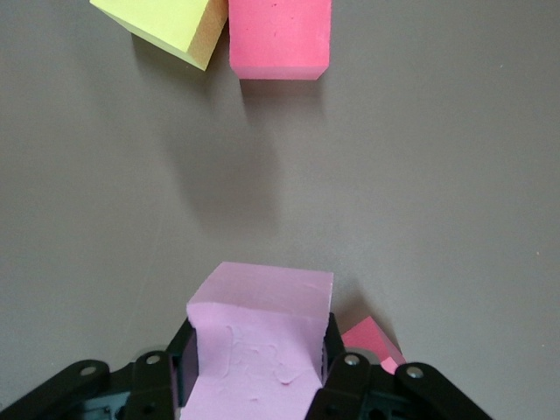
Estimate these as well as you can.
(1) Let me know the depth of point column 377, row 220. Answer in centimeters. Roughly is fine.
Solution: 30 centimeters.
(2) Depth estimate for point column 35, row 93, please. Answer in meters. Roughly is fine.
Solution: 0.26 meters.
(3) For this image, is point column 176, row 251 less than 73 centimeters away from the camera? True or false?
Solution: True.
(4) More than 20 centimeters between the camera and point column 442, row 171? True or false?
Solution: True.
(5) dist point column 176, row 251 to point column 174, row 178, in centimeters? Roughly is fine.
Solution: 6 centimeters.
